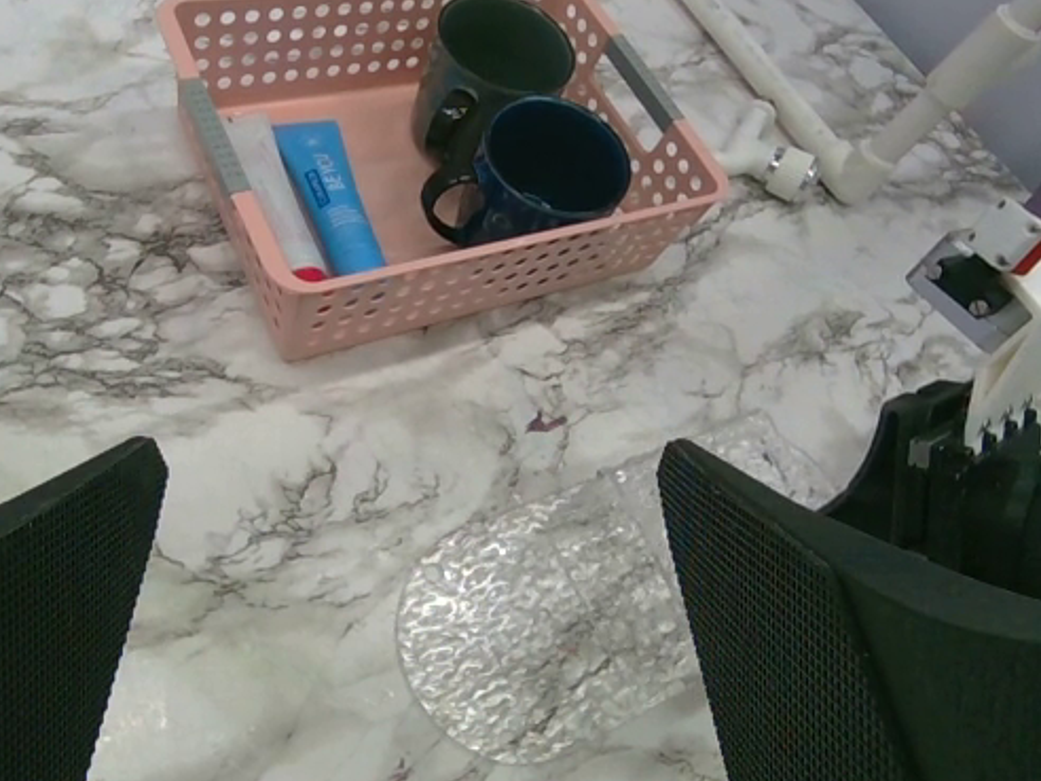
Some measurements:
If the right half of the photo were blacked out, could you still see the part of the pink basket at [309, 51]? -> yes
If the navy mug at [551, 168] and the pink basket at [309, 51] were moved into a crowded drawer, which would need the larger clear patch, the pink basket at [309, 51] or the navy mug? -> the pink basket
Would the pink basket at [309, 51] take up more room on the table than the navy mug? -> yes
